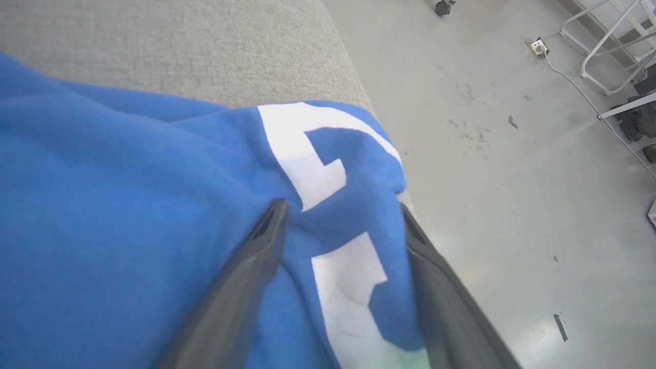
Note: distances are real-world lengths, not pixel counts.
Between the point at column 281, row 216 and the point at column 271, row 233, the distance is 0.01 meters.
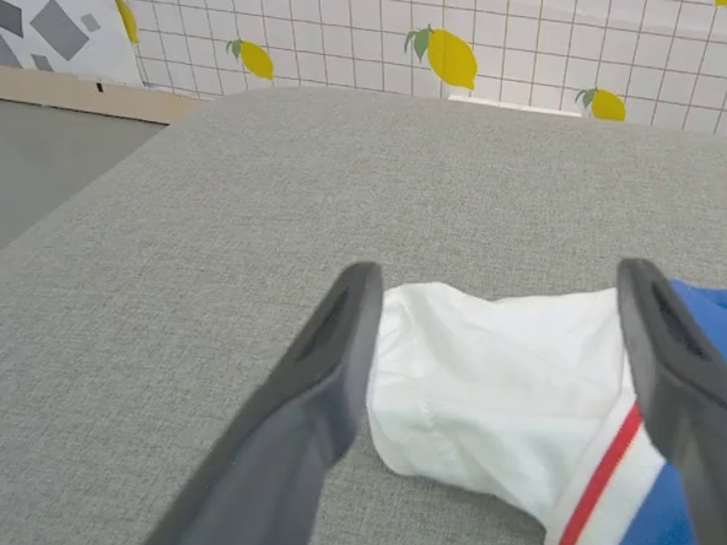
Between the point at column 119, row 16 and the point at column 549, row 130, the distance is 0.87 meters.
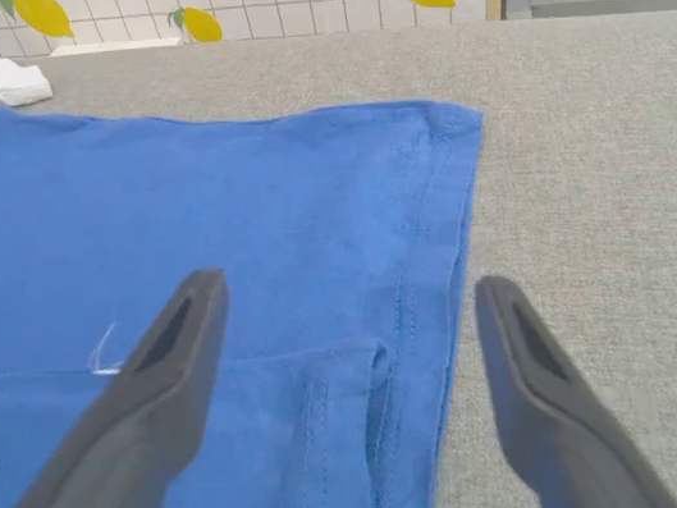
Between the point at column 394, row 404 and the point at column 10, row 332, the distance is 0.14 meters.
